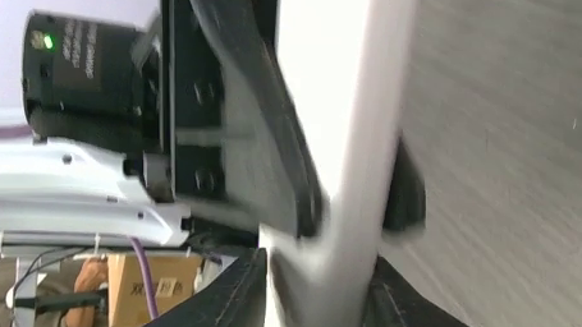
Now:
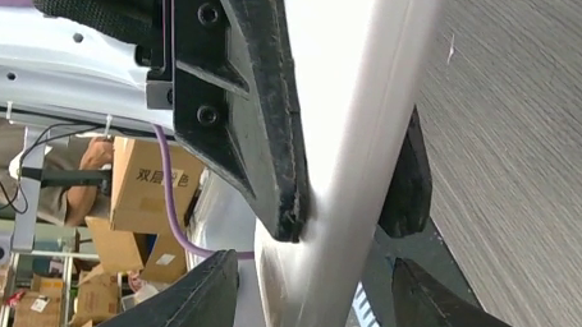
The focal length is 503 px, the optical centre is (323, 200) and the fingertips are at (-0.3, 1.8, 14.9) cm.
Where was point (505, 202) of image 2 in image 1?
[469, 265]
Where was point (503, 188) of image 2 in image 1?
[464, 252]
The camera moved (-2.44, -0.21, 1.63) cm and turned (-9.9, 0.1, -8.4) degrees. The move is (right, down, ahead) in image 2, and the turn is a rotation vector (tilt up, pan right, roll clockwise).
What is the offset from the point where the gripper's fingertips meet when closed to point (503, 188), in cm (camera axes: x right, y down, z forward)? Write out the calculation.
In image 1: (464, 252)
Lens distortion: small
Corrected for the turn = (464, 252) rotated by (9.9, -0.1, 8.4) degrees = (459, 185)
Shift in x = 459 − 503 = -44 px
Pixels from centre = 459 − 323 = 136 px
Depth = (focal length × move right − pixels from centre × move ahead) ÷ shift = (503 × (-2.44) − 136 × 1.63) ÷ (-44) = (-1227.32 − 221.68) ÷ (-44) = -1449 ÷ (-44) = 32.9 cm
Right of the camera = (x − centre x) × depth ÷ focal length = (503 − 323) × 32.9 ÷ 503 = 11.8 cm
Down from the camera = (y − centre y) × depth ÷ focal length = (188 − 200) × 32.9 ÷ 503 = -0.8 cm
From the fingertips = (right, down, depth) − fingertips = (11.8, -0.8, 32.9) − (-0.3, 1.8, 14.9) = (12.1, -2.6, 18.0) cm
If I closed now, would that point be between the fingertips? no
